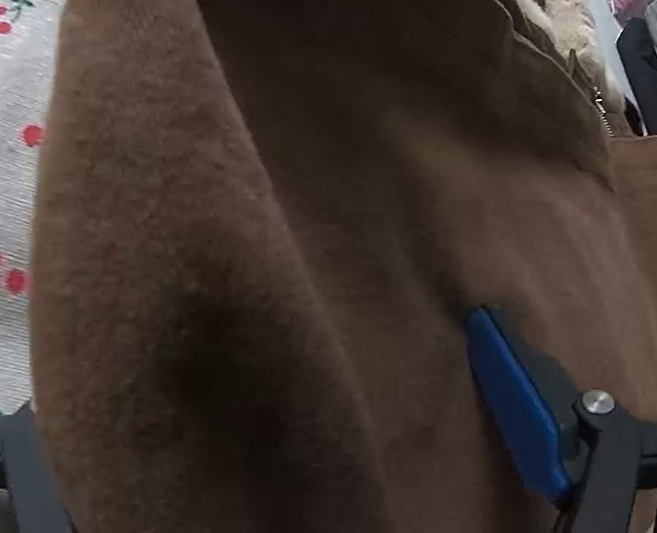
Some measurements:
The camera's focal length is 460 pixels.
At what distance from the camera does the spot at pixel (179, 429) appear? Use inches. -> 2.2 inches
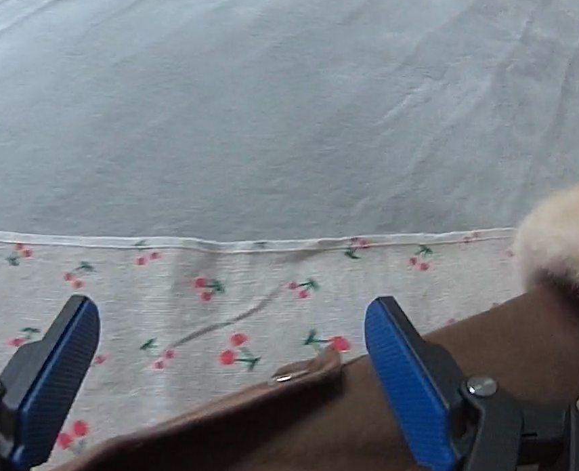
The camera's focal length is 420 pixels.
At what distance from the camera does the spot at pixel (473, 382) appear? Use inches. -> 3.0 inches
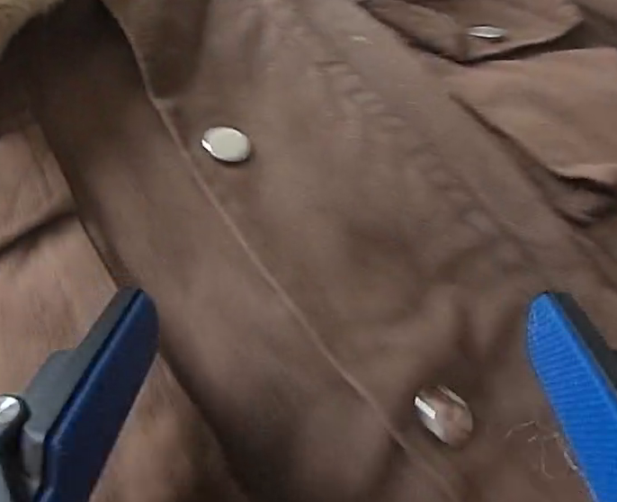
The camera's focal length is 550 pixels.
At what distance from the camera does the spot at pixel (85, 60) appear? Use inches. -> 7.3 inches
